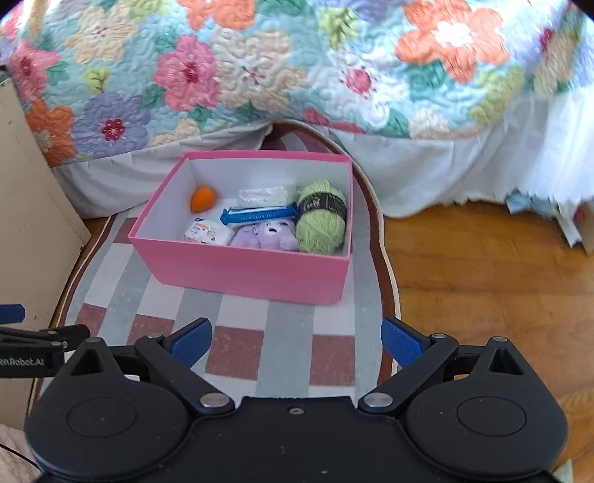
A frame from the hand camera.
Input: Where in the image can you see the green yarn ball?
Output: (320,220)
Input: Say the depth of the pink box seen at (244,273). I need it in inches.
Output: approximately 13.1 inches
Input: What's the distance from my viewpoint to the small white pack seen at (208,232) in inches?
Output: approximately 16.8 inches
